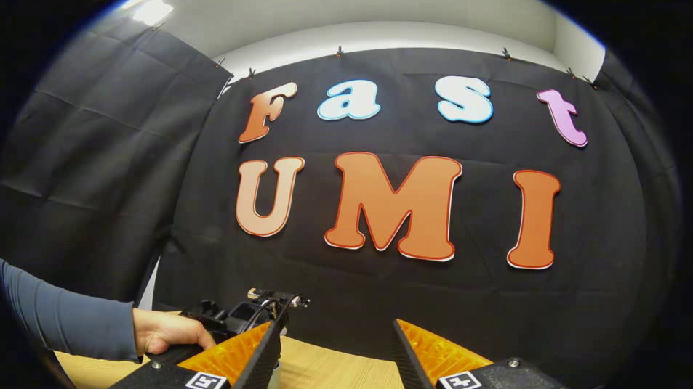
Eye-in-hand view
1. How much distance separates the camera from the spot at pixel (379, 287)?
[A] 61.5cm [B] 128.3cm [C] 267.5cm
[A] 61.5cm
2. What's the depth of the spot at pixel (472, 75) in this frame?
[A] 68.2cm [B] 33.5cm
[A] 68.2cm
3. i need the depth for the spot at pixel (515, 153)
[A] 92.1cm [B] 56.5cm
[B] 56.5cm
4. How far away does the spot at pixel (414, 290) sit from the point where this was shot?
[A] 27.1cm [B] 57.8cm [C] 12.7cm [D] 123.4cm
[B] 57.8cm
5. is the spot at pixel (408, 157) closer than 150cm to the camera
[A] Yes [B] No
[A] Yes
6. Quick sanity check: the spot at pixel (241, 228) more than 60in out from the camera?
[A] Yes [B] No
[B] No
